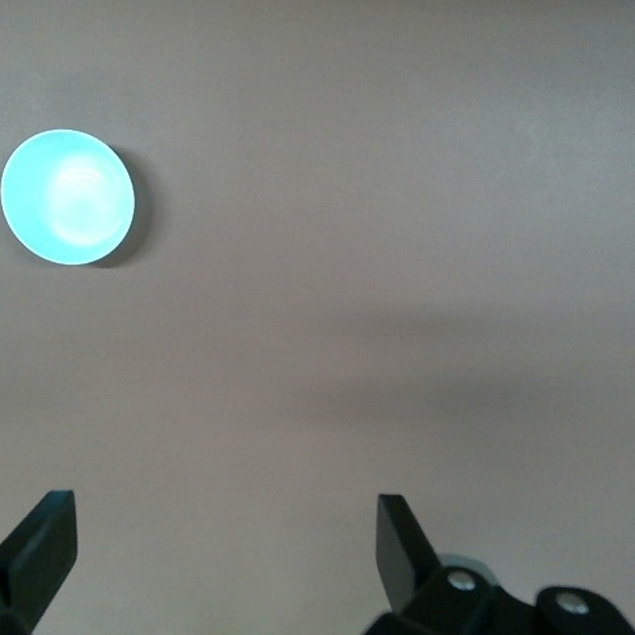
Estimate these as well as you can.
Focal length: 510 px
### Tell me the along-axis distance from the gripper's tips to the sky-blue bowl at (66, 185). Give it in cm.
The sky-blue bowl at (66, 185): 35.2 cm.

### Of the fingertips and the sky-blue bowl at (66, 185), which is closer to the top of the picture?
The sky-blue bowl at (66, 185) is nearer the top of the picture than the fingertips.

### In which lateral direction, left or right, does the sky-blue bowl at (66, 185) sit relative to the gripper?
I'd say left.

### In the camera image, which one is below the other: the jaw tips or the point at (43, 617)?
The point at (43, 617) appears below the jaw tips in the camera image.

